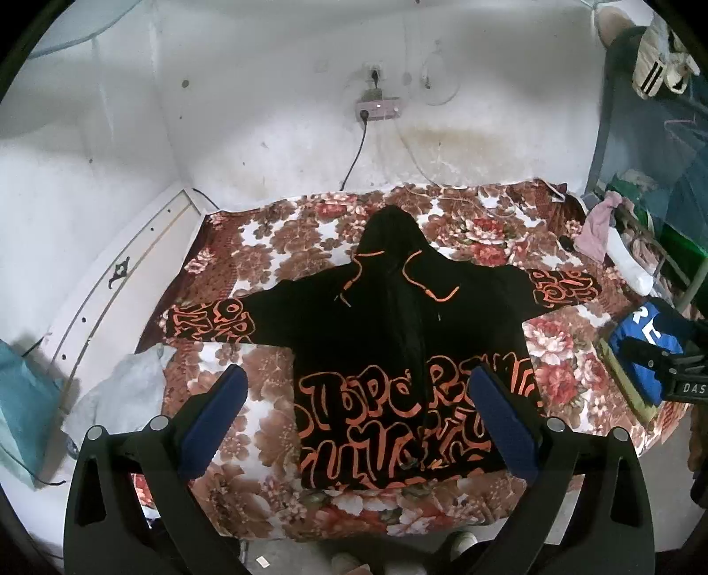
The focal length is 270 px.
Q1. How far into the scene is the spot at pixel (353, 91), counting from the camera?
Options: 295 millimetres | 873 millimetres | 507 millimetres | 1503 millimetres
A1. 873 millimetres

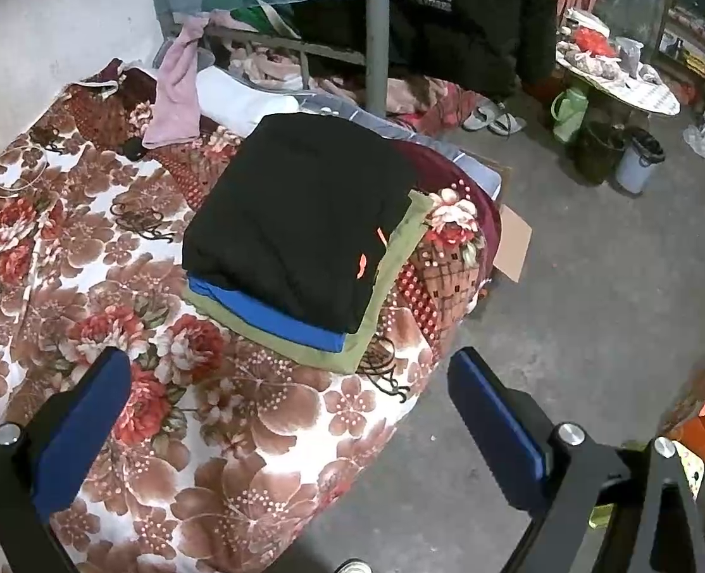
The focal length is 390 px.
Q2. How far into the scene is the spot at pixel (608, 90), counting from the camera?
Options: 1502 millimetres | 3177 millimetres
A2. 1502 millimetres

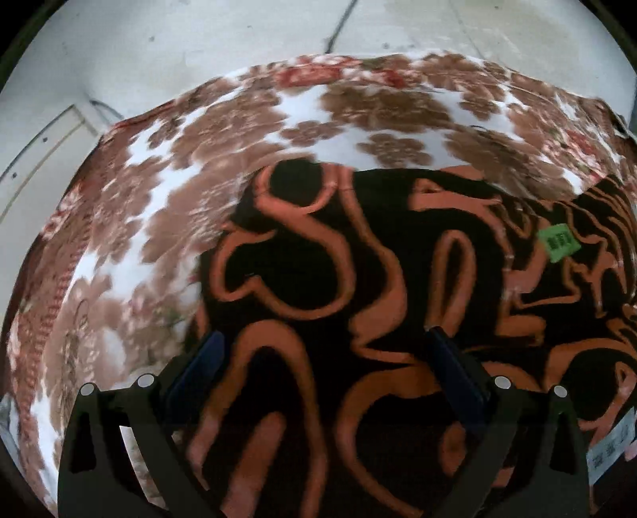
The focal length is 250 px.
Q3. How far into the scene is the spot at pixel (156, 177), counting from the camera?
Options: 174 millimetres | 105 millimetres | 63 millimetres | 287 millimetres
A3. 287 millimetres

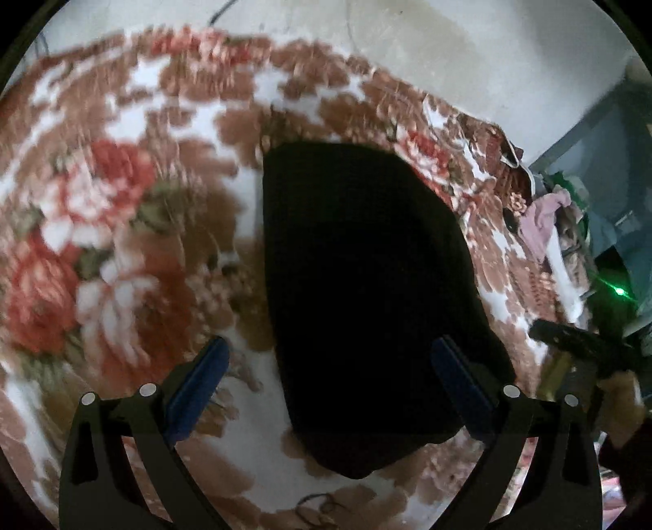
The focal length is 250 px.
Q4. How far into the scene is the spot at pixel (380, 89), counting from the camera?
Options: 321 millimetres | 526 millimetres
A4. 526 millimetres

